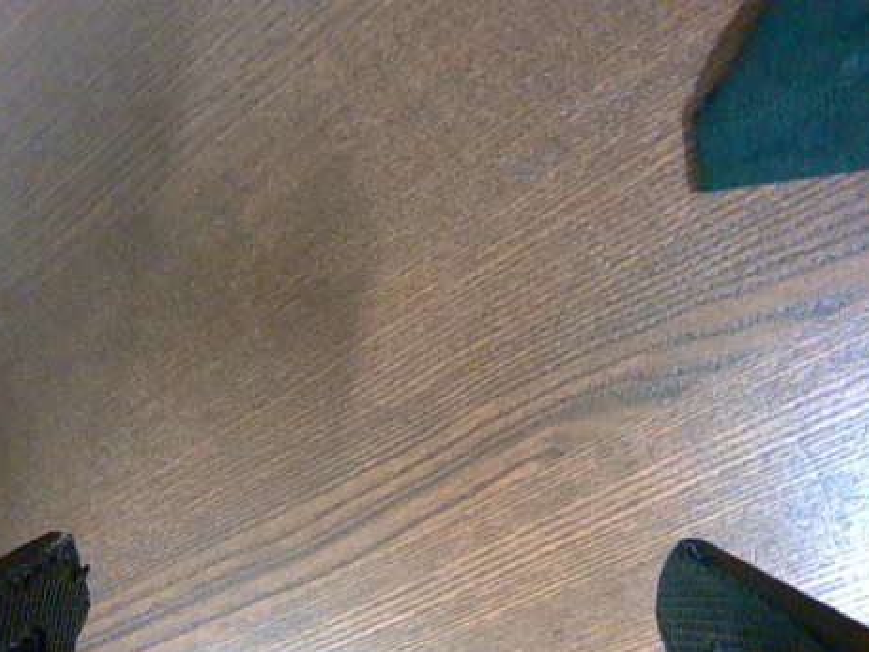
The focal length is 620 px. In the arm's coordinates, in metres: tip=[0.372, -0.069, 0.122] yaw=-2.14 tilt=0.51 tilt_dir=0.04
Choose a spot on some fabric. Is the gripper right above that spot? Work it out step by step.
Fabric: pixel (848, 94)
Going straight down, the gripper lands at: (485, 432)
Offset right in the image ≈ 0.107 m
Offset up in the image ≈ 0.108 m
Image right, in the arm's axes = (cos(yaw), sin(yaw)) = (cos(-2.14), sin(-2.14)) = (-0.539, -0.842)
Image up, in the arm's axes = (-sin(yaw), cos(yaw)) = (0.842, -0.539)
Move = offset right × image right + offset up × image up = 0.107 × (-0.539, -0.842) + 0.108 × (0.842, -0.539) = (0.033, -0.148) m
Target = tip + move = (0.372, -0.069) + (0.033, -0.148) = (0.405, -0.217) m
Length of the move = √(0.033² + (-0.148)²) = 0.152 m
Lined up (within 0.02 m)? 0.152 ≥ 0.02, so no
